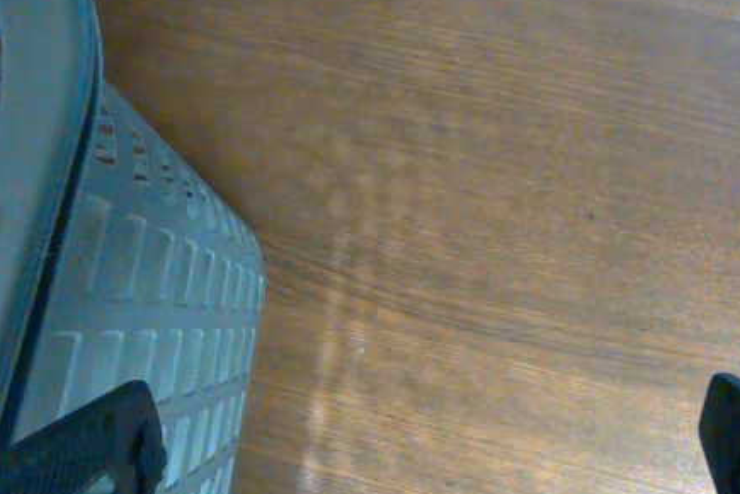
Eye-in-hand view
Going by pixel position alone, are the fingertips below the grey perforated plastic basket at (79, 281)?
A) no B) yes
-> B
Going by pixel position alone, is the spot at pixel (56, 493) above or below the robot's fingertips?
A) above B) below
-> B
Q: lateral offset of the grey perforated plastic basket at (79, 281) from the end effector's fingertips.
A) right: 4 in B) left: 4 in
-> B
